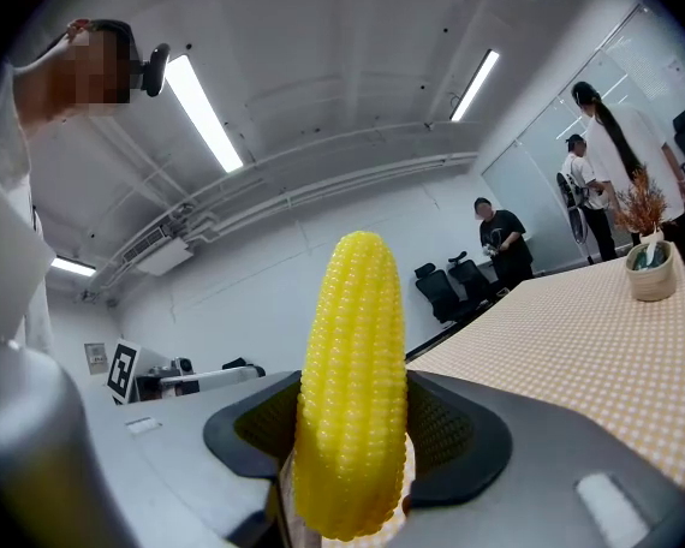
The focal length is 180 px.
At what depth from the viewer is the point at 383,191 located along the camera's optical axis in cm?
302.4

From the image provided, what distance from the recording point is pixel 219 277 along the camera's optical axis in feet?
8.592

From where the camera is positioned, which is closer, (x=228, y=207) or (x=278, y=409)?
(x=278, y=409)

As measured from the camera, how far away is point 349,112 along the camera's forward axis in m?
2.227

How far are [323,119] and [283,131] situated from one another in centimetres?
64.1

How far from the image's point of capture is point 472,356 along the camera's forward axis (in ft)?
1.602

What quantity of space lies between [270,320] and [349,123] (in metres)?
3.279

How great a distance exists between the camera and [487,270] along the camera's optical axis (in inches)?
103.66

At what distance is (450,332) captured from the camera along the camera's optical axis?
94.78 inches

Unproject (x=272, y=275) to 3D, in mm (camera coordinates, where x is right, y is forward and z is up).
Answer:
(-1055, 2639, -25)

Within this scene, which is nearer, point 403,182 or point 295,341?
point 295,341

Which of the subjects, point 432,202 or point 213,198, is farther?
point 432,202

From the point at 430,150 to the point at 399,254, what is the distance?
238.8 cm

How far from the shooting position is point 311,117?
85.77 inches

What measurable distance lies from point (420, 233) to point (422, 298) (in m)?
1.090

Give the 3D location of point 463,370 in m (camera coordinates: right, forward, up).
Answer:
(0.372, 0.452, -0.301)

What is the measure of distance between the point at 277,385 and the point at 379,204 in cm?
319.9

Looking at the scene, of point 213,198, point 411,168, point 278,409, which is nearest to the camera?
point 278,409

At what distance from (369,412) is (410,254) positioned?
292.0 centimetres

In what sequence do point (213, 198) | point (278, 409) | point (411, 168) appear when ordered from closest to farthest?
1. point (278, 409)
2. point (213, 198)
3. point (411, 168)

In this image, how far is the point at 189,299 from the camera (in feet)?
8.269

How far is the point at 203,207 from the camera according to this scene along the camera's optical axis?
220.8 centimetres

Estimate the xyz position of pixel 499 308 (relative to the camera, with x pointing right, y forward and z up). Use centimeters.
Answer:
(75.9, 69.4, -16.4)
